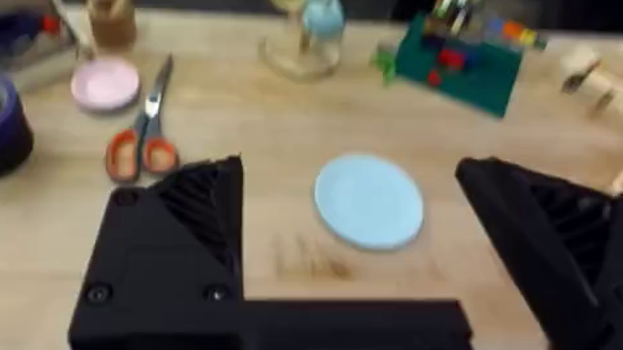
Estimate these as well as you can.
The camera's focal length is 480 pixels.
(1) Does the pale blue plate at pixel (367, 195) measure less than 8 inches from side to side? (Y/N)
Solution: Y
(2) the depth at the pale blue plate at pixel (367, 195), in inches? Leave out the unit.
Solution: 20.1
